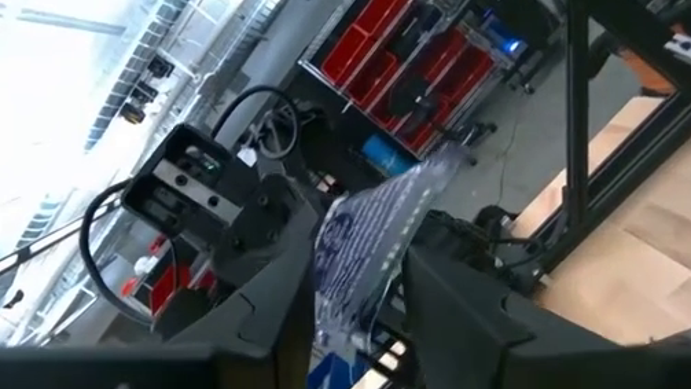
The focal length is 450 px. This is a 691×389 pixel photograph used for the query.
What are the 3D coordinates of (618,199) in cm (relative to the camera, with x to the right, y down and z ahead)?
(36.5, 0.7, 61.3)

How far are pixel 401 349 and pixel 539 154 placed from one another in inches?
117.42

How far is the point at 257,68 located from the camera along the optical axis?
493.5cm

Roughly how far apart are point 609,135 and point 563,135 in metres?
2.344

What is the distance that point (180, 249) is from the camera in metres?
0.249

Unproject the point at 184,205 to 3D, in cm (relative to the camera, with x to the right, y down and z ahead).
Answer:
(-8.6, 0.6, 23.4)

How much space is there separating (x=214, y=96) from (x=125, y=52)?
989 millimetres

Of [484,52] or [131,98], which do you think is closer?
[484,52]

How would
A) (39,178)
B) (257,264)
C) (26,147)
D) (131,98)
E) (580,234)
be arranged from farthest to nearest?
(131,98)
(39,178)
(26,147)
(580,234)
(257,264)

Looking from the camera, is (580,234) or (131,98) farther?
(131,98)

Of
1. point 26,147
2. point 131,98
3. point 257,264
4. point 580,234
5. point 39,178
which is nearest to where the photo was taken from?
point 257,264

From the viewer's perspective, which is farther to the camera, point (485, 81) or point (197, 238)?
point (485, 81)

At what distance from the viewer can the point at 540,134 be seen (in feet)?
10.257

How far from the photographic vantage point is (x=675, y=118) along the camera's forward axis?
1.976 feet

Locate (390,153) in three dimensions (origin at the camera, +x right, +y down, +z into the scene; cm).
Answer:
(44.9, -41.7, 452.6)

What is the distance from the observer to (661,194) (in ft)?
1.848

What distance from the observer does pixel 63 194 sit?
4.447 metres

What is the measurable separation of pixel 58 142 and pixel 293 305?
4.835m

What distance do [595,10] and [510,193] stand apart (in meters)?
2.531

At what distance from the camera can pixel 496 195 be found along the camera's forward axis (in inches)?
121.33

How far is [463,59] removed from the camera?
4212 mm

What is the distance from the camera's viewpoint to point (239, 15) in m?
4.567

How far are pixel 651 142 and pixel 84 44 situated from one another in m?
4.317
